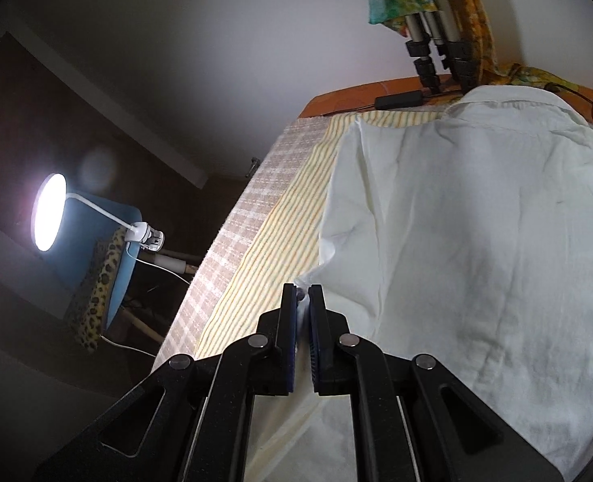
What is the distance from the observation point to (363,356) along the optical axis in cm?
7.0

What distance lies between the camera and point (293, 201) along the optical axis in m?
0.302

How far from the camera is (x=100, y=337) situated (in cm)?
43.4

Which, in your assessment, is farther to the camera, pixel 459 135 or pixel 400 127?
pixel 400 127

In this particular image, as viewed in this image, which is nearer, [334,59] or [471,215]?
[471,215]

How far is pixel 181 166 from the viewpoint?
138.7cm

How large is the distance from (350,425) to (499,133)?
0.268 m

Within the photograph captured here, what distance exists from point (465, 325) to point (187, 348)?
1.087ft

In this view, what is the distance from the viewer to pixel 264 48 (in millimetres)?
363

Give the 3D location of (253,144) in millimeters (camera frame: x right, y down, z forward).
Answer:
(-147, -328, 801)

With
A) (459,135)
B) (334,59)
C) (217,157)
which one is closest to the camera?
(459,135)

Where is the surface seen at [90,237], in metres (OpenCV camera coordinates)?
(-0.735, 0.000, 0.662)

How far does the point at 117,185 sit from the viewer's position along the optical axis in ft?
3.600

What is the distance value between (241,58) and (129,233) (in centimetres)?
48.0

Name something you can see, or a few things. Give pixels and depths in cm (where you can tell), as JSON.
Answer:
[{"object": "shirt", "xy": [478, 236], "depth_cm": 14.3}, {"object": "clip lamp", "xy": [49, 212]}, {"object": "leopard cushion", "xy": [98, 292], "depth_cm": 45.7}]

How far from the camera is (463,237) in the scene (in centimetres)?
15.1

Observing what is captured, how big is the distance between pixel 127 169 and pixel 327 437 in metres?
1.505

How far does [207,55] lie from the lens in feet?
1.433
